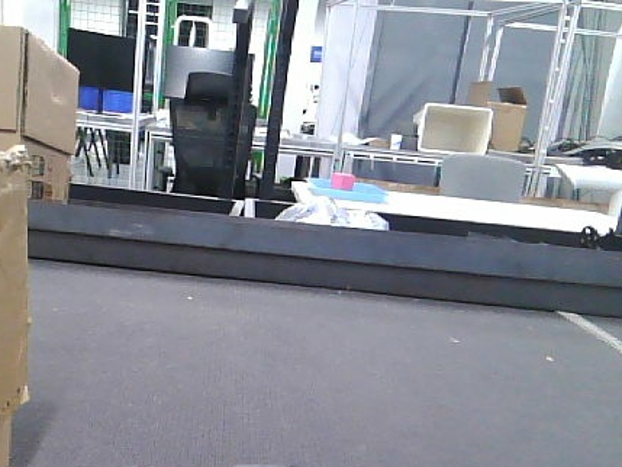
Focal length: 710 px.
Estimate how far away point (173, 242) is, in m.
0.982
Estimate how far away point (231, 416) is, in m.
0.561
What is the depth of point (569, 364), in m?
0.760
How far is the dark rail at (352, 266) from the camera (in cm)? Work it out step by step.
Real size ≈ 7.9 cm
Edges: (350, 288), (356, 229)
Size in pixels = √((356 - 350)² + (288 - 229)²) = 59 px
Distance = focal length · real size / size in pixels = 710 · 7.9 / 59 = 95.1 cm
